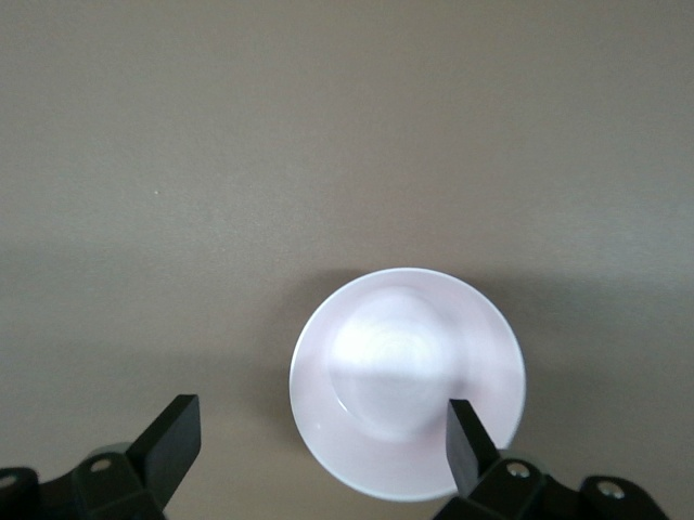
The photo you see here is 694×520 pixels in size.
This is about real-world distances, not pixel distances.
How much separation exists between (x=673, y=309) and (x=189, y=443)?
27.9 cm

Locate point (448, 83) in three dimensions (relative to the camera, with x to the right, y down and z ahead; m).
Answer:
(0.060, -0.110, 0.255)

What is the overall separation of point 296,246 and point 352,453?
0.123 metres

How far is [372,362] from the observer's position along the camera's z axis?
250 millimetres

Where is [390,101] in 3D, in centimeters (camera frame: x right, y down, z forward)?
(2.5, -9.9, 25.5)

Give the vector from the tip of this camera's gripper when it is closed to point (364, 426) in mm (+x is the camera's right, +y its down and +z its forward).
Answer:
(19, 33, 84)

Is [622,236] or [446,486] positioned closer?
[446,486]

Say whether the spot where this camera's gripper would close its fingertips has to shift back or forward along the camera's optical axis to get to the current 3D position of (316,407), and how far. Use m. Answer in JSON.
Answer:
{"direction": "forward", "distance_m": 0.069}

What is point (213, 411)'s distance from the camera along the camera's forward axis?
0.257m

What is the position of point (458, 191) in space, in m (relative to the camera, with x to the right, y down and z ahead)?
(0.065, -0.045, 0.255)

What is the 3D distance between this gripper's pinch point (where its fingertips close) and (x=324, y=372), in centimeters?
8.0

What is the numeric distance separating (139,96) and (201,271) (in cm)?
11.4

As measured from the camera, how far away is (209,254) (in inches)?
10.09

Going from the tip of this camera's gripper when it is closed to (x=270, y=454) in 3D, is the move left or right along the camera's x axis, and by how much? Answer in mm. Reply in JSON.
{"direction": "left", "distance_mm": 39}

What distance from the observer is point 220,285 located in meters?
0.257

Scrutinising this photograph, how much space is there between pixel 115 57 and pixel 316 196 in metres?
0.150

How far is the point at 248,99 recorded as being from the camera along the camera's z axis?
0.838 feet

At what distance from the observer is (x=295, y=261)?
0.256 metres

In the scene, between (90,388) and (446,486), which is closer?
(446,486)

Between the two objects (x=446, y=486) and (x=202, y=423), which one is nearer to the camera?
(x=446, y=486)

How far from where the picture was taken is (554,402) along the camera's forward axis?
256 mm

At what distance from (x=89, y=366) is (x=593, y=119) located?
1.131ft

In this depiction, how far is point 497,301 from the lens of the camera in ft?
0.843

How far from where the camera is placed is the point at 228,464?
0.845 feet

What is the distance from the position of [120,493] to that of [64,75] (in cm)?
26.7
